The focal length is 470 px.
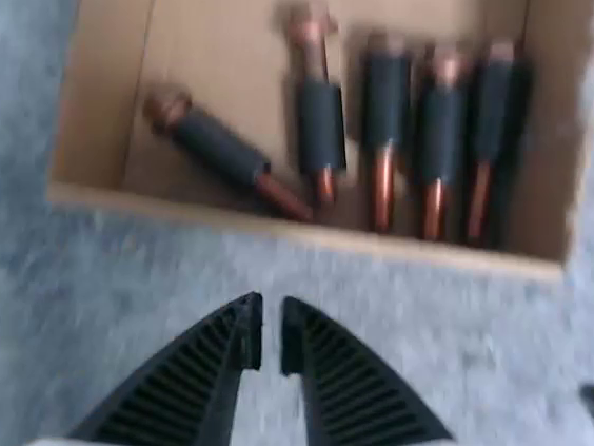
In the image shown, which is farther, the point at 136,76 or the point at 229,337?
the point at 136,76

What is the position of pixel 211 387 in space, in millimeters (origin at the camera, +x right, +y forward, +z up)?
(-17, 94, -32)

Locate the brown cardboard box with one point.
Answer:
(109, 80)

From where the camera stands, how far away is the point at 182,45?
199 millimetres

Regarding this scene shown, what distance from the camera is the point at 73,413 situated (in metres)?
0.20

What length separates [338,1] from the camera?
19.5 centimetres

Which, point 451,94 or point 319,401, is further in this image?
point 451,94

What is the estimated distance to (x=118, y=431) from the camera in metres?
0.08

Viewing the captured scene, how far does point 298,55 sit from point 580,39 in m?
0.10

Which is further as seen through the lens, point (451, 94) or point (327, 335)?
point (451, 94)

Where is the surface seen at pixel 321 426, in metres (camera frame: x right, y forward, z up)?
(0.004, 0.086, -0.037)

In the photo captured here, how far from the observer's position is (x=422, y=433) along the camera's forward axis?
81 millimetres

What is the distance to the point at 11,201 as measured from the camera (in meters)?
0.20

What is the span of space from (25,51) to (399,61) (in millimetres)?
158

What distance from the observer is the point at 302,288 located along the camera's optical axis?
192 millimetres

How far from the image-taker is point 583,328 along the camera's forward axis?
0.18 m

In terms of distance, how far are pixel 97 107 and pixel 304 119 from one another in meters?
0.08

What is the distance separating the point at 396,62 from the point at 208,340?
4.98 inches
